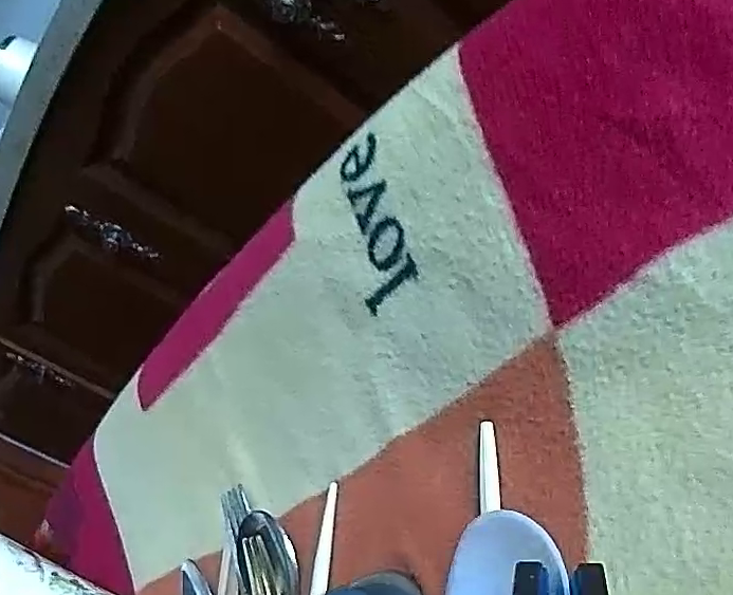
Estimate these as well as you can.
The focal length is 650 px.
> From where this photo was taken, how far away is the white spoon near <487, 590>? Use inches. Tell me briefly.
6 inches from the camera.
> Between the surface at <28, 300> and the surface at <216, 166>, which is at greater depth? Tell me briefly.
The surface at <28, 300>, I'd say.
> What's the distance to the surface at <324, 48> from the camera position? Use inches. Tell me briefly.
Somewhere near 24 inches.
> depth from camera for the surface at <659, 228>
Use inches. Tell me briefly.
Depth: 5 inches.
